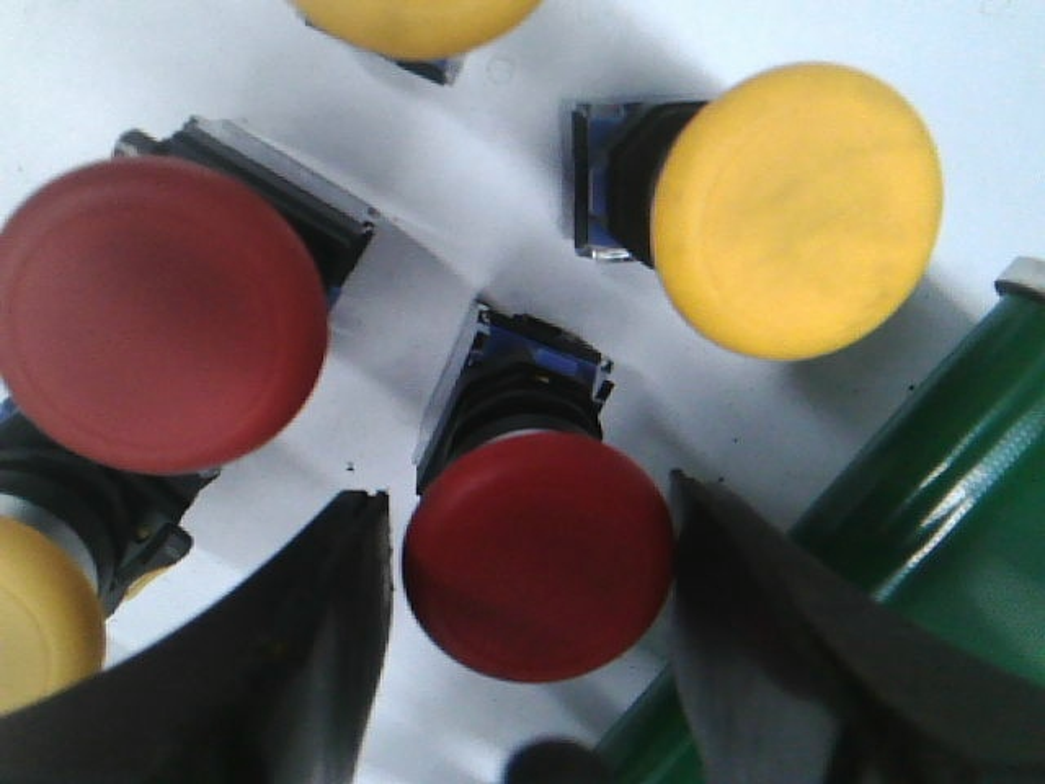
Q: Any idea how far the yellow button at (800,196) is from the red button at (539,547) in cm?
A: 5.8
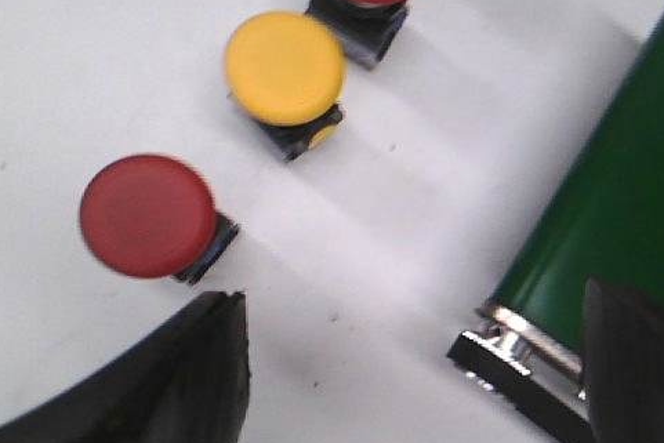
Q: Any idea how far the red button at (148,214) is from the yellow button at (283,58) in cm?
A: 6.4
